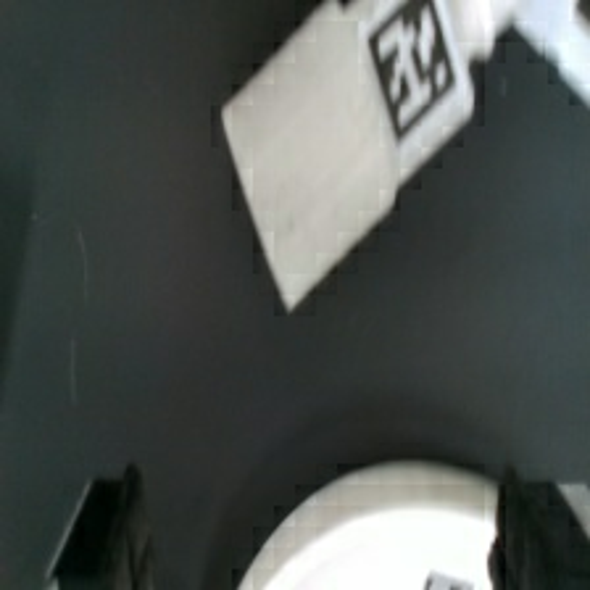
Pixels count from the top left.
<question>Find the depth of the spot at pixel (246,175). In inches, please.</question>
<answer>4.6</answer>
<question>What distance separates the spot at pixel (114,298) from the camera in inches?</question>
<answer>6.9</answer>
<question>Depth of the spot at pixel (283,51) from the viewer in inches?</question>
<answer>4.9</answer>
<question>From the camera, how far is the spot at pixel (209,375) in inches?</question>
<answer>7.0</answer>
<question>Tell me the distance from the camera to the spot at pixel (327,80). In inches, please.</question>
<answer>4.6</answer>
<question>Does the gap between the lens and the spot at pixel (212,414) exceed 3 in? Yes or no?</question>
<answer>Yes.</answer>
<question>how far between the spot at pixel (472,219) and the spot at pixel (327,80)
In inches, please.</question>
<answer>3.0</answer>
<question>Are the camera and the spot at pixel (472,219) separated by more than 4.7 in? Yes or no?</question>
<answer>Yes.</answer>
